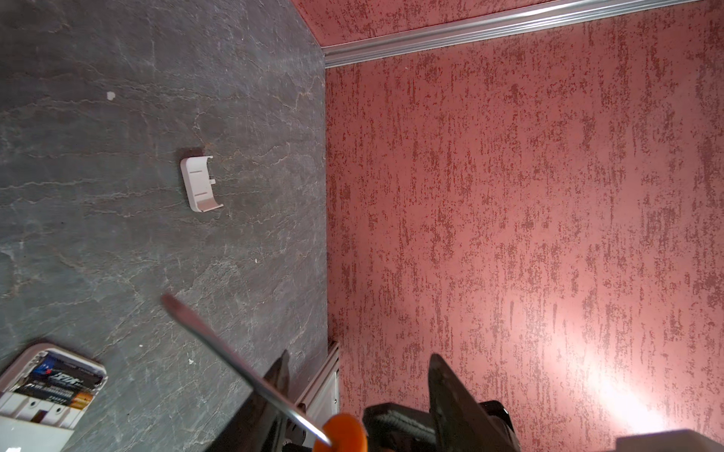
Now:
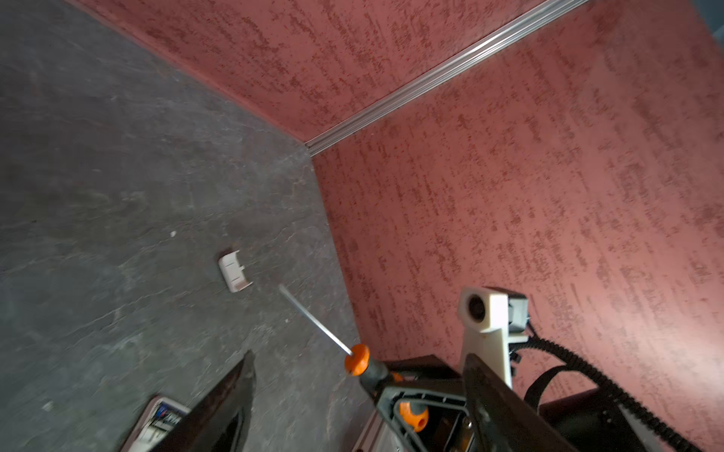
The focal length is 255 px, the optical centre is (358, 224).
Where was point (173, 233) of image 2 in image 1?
[111, 95]
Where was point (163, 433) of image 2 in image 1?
[43, 401]
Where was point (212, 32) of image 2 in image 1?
out of view
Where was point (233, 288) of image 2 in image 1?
[195, 206]
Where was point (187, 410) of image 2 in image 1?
[95, 366]
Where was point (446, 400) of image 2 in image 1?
moved
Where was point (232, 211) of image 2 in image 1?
[213, 97]
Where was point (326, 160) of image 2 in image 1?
[341, 80]
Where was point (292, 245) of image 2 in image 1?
[281, 171]
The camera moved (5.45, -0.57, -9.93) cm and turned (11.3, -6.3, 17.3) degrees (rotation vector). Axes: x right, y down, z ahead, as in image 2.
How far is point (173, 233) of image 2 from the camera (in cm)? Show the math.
Match in image 1: (111, 95)
Lens distortion: small
Corrected for the turn = (111, 95) rotated by (-11.3, 6.3, -17.3) degrees = (154, 224)
Disparity in x = 154 − 173 = -19 px
Pixels from centre = 154 − 358 = -204 px
Depth = (focal length × move right − pixels from centre × move ahead) ÷ disparity = (255 × 5.45 − (-204) × (-9.93)) ÷ (-19) = (1389.75 − 2025.72) ÷ (-19) = -635.97 ÷ (-19) = 33.5 cm
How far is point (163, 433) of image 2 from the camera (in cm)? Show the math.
Match in image 1: (43, 401)
Lens distortion: small, but non-square pixels can throw off triangulation
Depth by eye ≈ 25.0 cm
